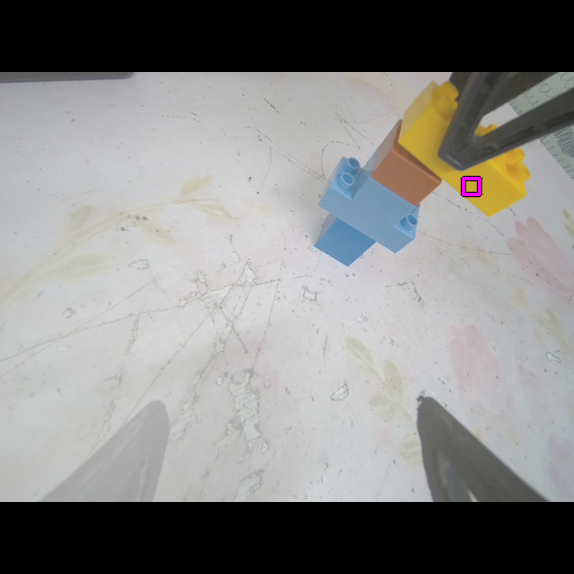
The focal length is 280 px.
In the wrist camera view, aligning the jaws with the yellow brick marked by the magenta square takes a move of 9 centimetres to the right and 6 centimetres up.
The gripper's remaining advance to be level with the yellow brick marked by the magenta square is 8 centimetres.
